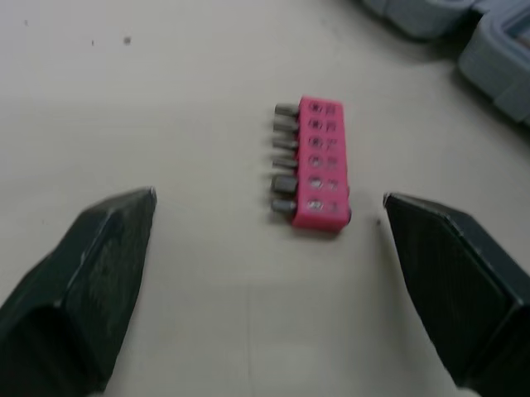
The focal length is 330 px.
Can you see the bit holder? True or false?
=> true
